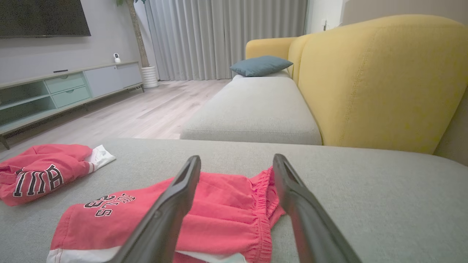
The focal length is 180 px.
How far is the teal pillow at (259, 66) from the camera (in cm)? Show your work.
Actual span ~ 52.6 cm
Edge pixels: (234, 71), (289, 61)
Span in pixels = sqrt((289 - 234)**2 + (71 - 61)**2) = 56 px
Depth = focal length * actual span / span in pixels = 180 * 52.6 / 56 = 169.1 cm
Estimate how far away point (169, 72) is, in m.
3.95
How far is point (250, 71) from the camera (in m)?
1.60
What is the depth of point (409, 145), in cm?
51.4
